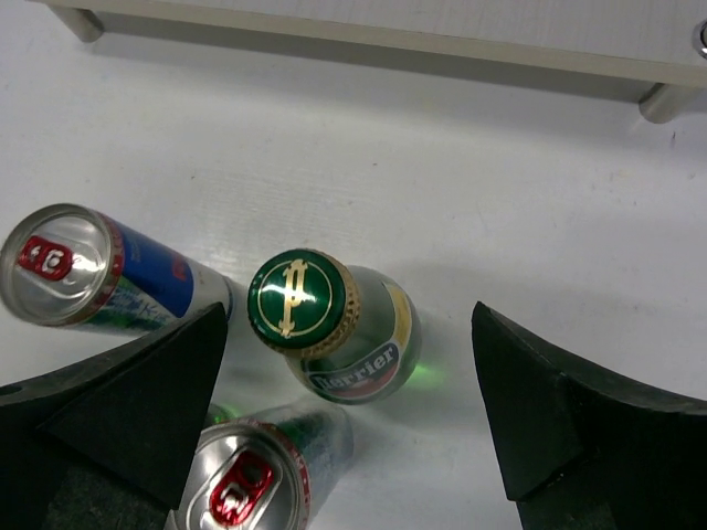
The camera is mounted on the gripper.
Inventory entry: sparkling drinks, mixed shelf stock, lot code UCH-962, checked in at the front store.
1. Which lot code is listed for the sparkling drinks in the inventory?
UCH-962
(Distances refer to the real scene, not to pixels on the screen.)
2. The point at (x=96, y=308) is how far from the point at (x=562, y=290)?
26.1 cm
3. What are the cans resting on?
A white surface
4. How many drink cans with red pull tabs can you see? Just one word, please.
Two
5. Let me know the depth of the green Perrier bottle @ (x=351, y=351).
14.3 cm
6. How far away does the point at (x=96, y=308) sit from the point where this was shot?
17.7 cm
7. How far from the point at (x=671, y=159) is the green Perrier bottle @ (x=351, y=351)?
27.9 cm
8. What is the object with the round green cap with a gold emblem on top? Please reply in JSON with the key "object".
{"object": "bottle"}
